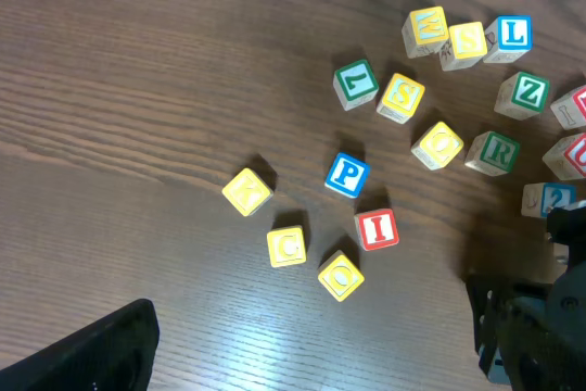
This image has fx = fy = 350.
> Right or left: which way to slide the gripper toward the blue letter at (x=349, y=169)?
right
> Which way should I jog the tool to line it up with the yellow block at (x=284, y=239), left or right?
left
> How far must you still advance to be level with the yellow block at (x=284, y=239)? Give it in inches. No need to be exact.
7
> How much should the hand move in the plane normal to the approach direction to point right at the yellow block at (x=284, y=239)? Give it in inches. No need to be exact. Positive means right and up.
[-1, -4]
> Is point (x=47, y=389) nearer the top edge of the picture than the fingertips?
no
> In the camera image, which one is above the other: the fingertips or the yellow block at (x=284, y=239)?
the yellow block at (x=284, y=239)
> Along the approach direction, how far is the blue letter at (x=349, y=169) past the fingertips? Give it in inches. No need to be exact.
8
